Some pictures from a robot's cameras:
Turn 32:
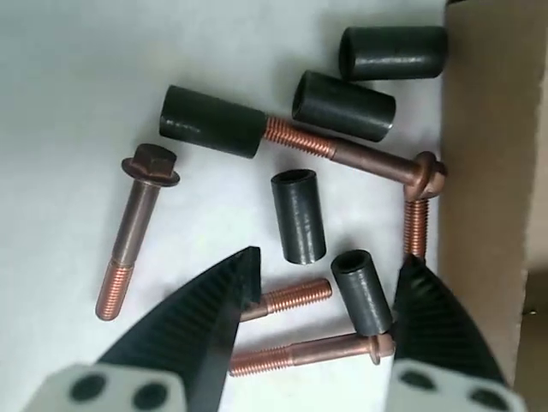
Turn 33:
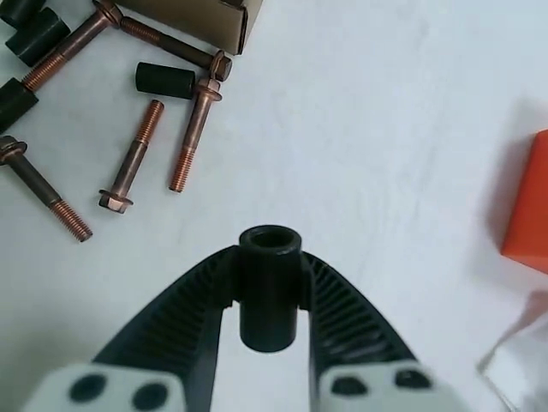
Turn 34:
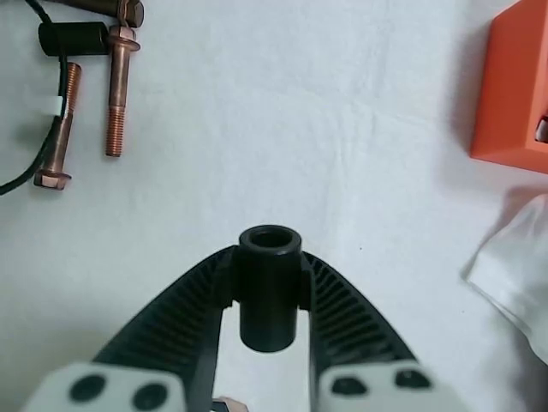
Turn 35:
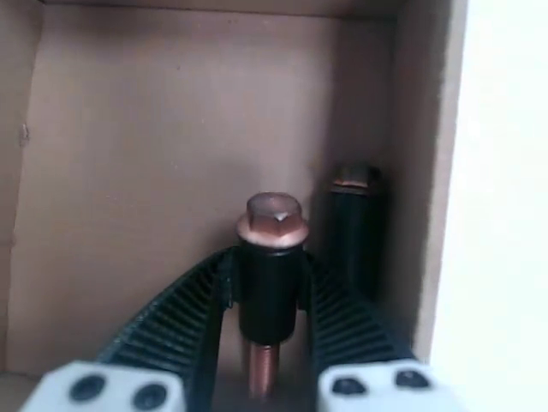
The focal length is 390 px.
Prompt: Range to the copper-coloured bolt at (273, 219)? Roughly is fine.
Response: Approximately 0.11 metres.

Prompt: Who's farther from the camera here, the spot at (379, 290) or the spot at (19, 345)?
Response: The spot at (19, 345) is further away.

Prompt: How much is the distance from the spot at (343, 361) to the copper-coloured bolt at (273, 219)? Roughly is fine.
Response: Looks like 0.04 metres.

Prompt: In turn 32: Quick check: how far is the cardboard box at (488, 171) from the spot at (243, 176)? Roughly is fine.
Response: My estimate is 0.09 metres.

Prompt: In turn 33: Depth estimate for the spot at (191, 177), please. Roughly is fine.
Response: Somewhere near 0.25 metres.

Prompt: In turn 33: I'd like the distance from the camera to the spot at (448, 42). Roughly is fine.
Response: About 0.29 metres from the camera.

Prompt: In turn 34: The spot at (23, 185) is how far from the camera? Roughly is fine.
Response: 0.23 metres, roughly.

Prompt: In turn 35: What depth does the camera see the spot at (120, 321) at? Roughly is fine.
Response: Estimated at 0.15 metres.

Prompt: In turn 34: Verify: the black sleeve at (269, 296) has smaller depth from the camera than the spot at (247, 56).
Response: yes

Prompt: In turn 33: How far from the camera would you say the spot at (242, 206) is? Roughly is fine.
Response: The camera is 0.26 metres from the spot at (242, 206).

